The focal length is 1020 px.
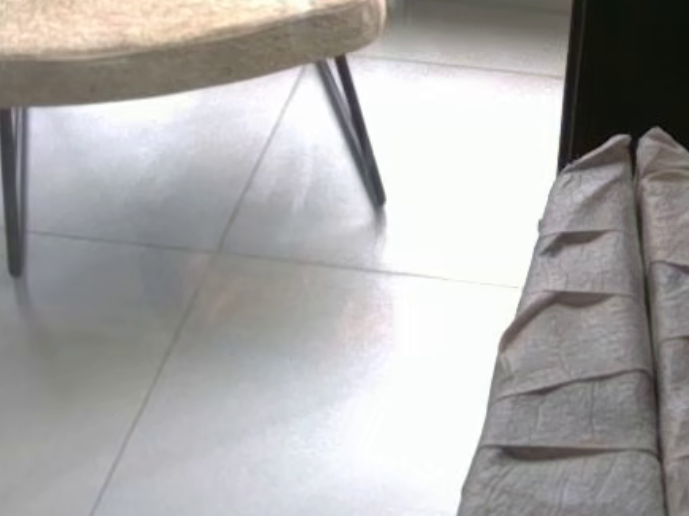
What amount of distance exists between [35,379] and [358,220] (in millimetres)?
524

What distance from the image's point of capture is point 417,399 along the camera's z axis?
1.45 meters

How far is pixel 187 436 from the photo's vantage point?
145.3 cm

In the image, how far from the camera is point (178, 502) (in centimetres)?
138.2

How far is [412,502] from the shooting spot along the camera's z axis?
1.33 metres

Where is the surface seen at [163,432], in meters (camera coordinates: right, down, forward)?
(-0.231, 0.235, 1.463)

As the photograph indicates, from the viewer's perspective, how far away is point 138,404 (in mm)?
1503

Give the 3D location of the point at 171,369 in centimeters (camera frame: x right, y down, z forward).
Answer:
(-23.2, 15.9, 153.8)

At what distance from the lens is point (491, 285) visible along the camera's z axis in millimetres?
1574

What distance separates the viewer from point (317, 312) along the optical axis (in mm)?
1581

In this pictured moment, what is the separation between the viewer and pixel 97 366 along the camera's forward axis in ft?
5.12

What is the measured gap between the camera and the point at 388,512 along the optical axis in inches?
52.47

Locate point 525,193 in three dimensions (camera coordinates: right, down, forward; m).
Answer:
(0.303, -0.104, 1.695)
